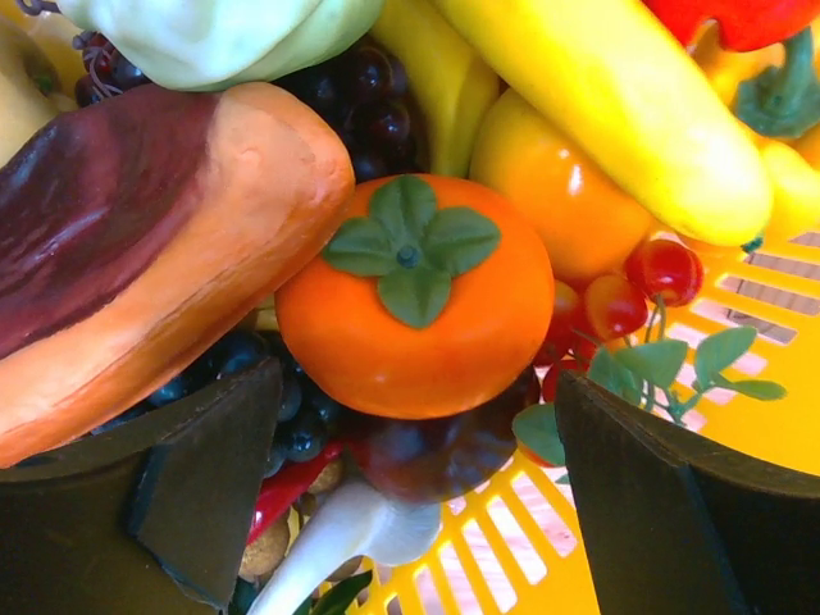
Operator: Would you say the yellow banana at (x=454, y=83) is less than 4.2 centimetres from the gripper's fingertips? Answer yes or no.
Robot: no
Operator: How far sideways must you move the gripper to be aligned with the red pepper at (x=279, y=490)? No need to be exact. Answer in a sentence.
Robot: The horizontal offset in the image from the tool tip to the red pepper at (x=279, y=490) is 5 centimetres to the left.
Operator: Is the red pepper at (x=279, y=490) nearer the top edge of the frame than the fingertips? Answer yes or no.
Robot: No.
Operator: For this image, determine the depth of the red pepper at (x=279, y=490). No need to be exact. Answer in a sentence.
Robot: Along the camera's viewing axis, the red pepper at (x=279, y=490) is 18 centimetres out.
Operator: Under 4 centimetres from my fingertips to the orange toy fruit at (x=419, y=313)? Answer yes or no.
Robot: yes
